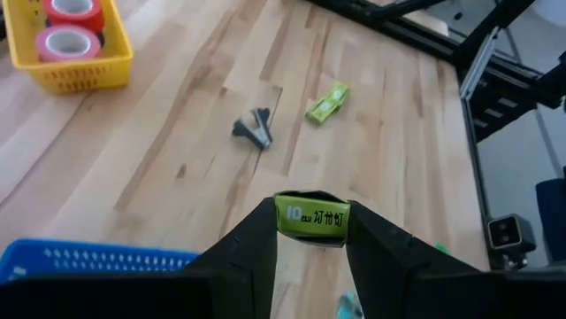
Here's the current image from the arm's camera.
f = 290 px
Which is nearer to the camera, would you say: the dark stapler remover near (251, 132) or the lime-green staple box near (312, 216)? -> The lime-green staple box is closer to the camera.
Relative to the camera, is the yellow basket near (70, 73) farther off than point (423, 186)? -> no
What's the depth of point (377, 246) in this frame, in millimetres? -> The depth is 74 millimetres.
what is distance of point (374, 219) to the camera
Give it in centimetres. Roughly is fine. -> Roughly 9 centimetres.
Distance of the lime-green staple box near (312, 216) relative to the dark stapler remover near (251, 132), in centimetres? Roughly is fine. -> Best guess: 30 centimetres.
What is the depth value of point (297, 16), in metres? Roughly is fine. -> Point (297, 16) sits about 0.58 metres away.
